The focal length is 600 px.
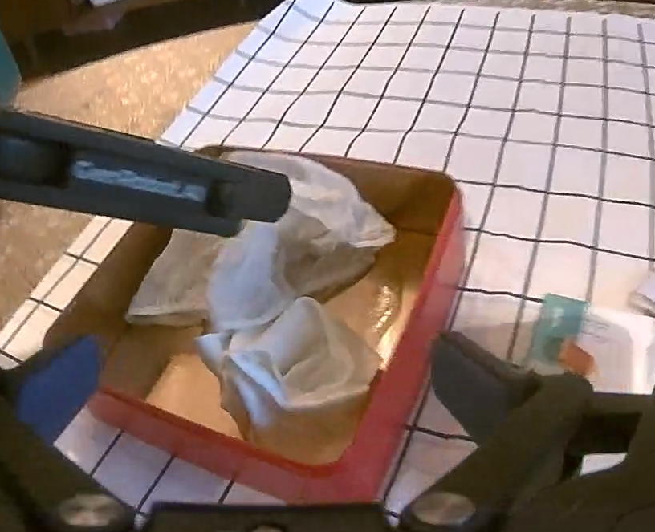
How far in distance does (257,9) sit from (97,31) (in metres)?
0.607

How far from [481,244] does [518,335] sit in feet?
0.245

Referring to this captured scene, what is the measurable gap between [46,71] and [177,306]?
1.860 metres

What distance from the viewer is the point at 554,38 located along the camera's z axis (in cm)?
53.9

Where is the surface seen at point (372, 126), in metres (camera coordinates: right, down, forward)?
(0.038, -0.117, 0.493)

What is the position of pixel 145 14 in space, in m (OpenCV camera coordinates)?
(-0.620, -0.859, 1.850)

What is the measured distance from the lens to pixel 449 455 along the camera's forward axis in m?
0.294

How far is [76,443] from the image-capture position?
1.073 ft

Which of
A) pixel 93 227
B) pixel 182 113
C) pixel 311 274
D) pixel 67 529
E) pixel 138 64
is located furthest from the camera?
pixel 138 64

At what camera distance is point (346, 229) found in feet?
1.114

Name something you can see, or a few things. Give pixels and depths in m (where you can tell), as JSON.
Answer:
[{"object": "cloths", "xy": [282, 318]}, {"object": "tray", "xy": [431, 294], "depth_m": 0.303}]

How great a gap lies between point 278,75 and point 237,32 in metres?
0.139

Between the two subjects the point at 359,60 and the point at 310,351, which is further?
the point at 359,60

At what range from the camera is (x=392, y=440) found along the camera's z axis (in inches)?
11.38

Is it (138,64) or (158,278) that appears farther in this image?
(138,64)

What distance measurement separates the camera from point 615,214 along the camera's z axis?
0.379 metres

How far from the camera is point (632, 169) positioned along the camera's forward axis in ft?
1.320

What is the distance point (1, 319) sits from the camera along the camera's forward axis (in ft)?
1.372
